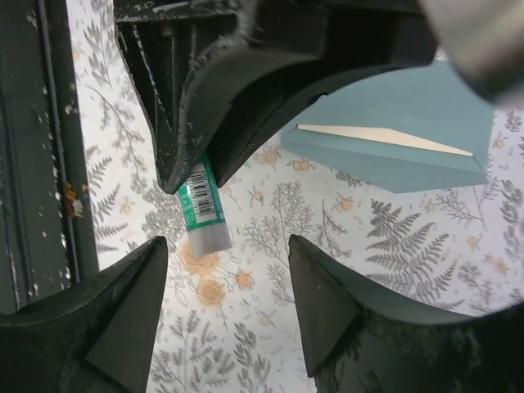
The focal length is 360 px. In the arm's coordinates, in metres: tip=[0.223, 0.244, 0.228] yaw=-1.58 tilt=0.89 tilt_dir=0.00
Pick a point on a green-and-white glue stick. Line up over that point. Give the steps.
Green-and-white glue stick: at (203, 210)
Where the gripper would land: (228, 240)
Gap right in the image ≈ -0.011 m
Gap up in the image ≈ 0.014 m
Image right, in the arm's axes = (cos(yaw), sin(yaw)) = (cos(-1.58), sin(-1.58)) = (-0.009, -1.000)
Image up, in the arm's axes = (-sin(yaw), cos(yaw)) = (1.000, -0.009)
Move = gap right × image right + gap up × image up = -0.011 × (-0.009, -1.000) + 0.014 × (1.000, -0.009) = (0.014, 0.011) m
New position = tip + move = (0.223, 0.244) + (0.014, 0.011) = (0.237, 0.255) m
Length of the move = √(0.014² + 0.011²) = 0.018 m
Lined up to begin with (within 0.02 m)? 0.018 < 0.02, so yes
